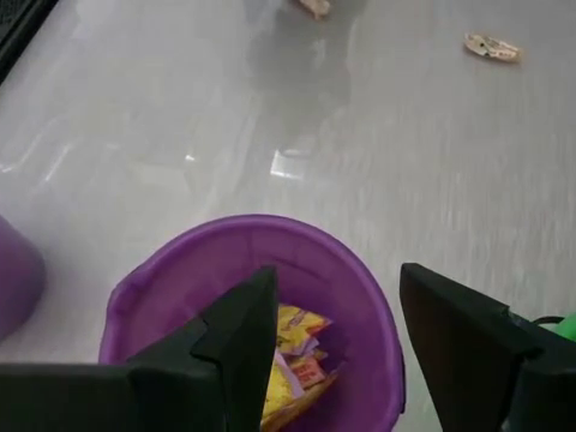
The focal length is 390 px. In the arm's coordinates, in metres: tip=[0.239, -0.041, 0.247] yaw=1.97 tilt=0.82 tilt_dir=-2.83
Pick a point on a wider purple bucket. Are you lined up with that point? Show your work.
Wider purple bucket: at (211, 257)
Where the gripper would land, going straight down: (293, 364)
Error right in the picture ≈ -0.057 m
Error up in the picture ≈ 0.062 m
Picture right, in the arm's axes = (cos(yaw), sin(yaw)) = (cos(1.97), sin(1.97)) = (-0.389, 0.921)
Picture up, in the arm's axes = (-sin(yaw), cos(yaw)) = (-0.921, -0.389)
Move = error right · picture right + error up · picture up = -0.057 · (-0.389, 0.921) + 0.062 · (-0.921, -0.389) = (-0.035, -0.077) m
Goal = tip + move = (0.239, -0.041) + (-0.035, -0.077) = (0.204, -0.118) m
Distance to move = √((-0.035)² + (-0.077)²) = 0.085 m
Lined up (within 0.02 m)? 0.085 ≥ 0.02, so no
